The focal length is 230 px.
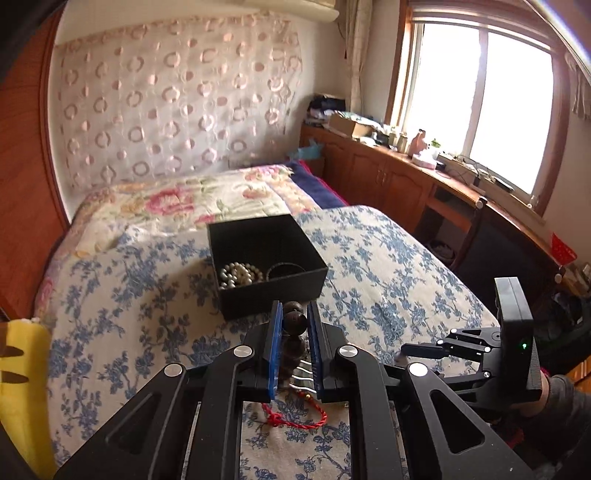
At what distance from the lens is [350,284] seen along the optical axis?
327 mm

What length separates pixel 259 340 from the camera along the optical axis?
8.9cm

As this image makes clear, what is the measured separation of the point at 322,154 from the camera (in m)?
1.92

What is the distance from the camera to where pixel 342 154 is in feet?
5.73

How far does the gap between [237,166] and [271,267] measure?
2.01 metres

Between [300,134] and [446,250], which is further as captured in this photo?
[300,134]

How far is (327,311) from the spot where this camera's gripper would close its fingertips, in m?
0.16

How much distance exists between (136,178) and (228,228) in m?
1.94

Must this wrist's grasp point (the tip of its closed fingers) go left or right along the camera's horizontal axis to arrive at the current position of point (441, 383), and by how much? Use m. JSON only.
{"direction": "right", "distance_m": 0.049}

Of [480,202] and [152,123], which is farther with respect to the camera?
[152,123]

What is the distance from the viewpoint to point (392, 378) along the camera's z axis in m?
0.07

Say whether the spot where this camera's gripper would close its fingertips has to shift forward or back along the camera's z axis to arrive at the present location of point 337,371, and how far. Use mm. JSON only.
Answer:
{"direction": "back", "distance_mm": 59}

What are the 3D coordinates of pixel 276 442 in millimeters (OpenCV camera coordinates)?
(-17, 174, 153)

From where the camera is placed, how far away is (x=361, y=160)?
159.3cm

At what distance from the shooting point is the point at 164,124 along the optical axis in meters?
1.47

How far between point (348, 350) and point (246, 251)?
28.6cm

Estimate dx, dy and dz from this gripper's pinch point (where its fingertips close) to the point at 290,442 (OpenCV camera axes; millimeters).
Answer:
(-4, 140, 23)

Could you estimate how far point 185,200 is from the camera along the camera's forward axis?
3.421 ft

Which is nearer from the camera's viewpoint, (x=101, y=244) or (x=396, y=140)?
(x=101, y=244)

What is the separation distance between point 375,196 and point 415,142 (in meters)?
0.53

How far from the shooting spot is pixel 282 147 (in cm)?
213.2

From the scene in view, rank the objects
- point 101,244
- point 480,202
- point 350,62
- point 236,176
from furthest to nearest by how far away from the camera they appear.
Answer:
1. point 350,62
2. point 236,176
3. point 101,244
4. point 480,202

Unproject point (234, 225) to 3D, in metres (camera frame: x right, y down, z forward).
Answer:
(-0.088, -0.038, 0.319)

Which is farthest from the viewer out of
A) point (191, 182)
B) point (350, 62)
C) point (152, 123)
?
point (350, 62)

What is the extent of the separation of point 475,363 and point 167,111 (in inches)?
87.53

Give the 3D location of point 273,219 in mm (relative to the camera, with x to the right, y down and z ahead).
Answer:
(-32, -48, 340)

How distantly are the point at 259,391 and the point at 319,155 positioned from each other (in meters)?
2.06
